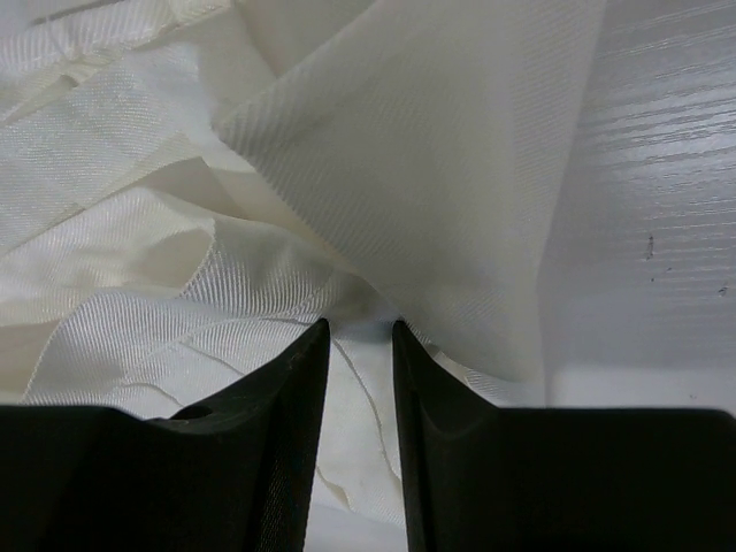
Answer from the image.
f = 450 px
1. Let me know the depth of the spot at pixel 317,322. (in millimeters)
143
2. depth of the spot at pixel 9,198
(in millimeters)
139
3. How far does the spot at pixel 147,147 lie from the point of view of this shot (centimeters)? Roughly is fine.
12
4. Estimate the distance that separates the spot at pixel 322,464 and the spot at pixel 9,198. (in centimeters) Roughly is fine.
15
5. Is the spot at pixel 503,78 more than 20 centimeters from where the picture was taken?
no
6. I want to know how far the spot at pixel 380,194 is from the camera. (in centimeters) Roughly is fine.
12
